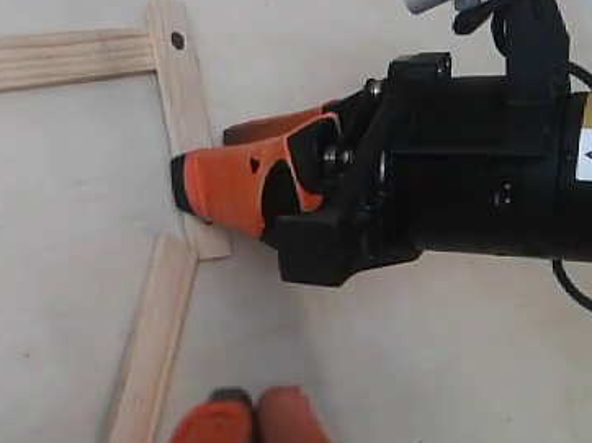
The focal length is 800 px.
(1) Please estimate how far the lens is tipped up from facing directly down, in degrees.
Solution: 51
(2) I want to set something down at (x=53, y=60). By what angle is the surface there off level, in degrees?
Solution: 7
